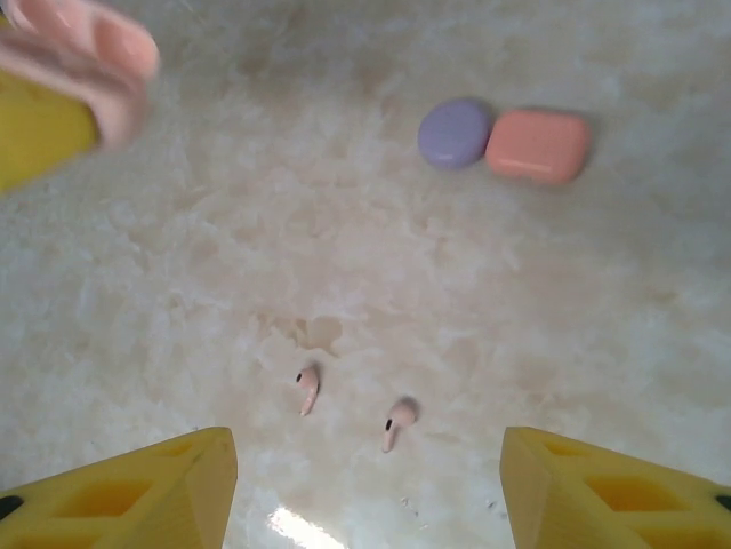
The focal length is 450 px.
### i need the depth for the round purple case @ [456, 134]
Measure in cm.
30.3 centimetres

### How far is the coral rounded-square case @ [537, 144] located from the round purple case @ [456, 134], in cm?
5.4 centimetres

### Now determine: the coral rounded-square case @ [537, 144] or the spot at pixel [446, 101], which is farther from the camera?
The spot at pixel [446, 101]

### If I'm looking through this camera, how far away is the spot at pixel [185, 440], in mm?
83 millimetres

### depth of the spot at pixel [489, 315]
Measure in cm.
28.6 centimetres

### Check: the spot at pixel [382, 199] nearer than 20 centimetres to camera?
No

